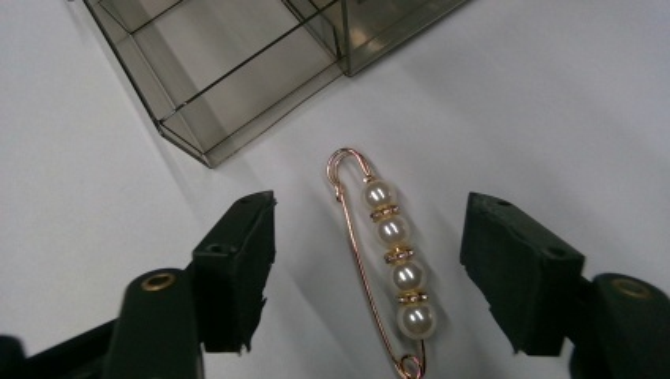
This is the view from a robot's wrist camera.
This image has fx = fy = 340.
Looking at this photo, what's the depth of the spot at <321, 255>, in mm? 115 millimeters
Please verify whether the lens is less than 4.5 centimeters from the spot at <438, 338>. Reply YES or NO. NO
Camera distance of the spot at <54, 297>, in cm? 12.1 centimeters
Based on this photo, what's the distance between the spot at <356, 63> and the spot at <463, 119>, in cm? 4.4 centimeters
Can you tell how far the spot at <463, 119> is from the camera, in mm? 125 millimeters
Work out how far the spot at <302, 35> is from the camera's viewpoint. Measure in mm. 108 millimeters
